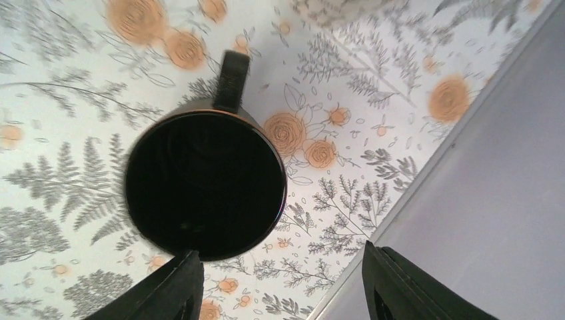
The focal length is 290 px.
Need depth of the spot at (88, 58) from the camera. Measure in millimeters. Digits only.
212
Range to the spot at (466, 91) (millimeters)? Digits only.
288
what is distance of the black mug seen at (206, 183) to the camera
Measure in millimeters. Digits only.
237
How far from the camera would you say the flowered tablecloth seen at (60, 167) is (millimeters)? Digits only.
228
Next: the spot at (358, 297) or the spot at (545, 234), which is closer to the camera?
spot at (545, 234)
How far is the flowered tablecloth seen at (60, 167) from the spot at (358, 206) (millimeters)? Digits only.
270
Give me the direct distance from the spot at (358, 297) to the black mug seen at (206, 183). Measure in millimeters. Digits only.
227
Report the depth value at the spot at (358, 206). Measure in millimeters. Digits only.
297
